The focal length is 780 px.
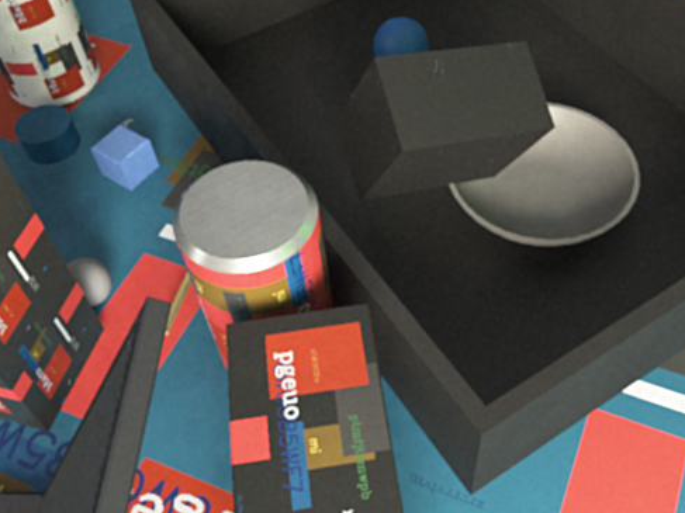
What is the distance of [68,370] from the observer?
43.9cm

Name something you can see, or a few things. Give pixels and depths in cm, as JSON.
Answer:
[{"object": "block", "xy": [125, 156], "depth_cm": 51.6}, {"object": "ball", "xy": [400, 38], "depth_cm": 55.2}, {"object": "cylinder", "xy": [47, 134], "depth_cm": 54.3}, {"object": "bowl", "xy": [559, 184], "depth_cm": 50.4}]

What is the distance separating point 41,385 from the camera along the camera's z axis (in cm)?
41.7

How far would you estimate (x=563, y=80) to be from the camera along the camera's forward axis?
568 mm

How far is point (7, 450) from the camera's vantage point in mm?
428

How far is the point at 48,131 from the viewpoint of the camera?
54.4cm

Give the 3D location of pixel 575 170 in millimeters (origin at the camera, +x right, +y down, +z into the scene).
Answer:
(154, -57, 509)

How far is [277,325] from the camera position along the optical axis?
34.4cm

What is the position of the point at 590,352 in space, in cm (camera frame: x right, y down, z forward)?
(11.4, 4.4, 35.3)

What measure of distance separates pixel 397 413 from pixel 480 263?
0.111 m

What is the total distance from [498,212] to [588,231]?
58mm

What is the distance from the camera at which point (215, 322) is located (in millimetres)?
388

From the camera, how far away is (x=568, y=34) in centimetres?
59.9
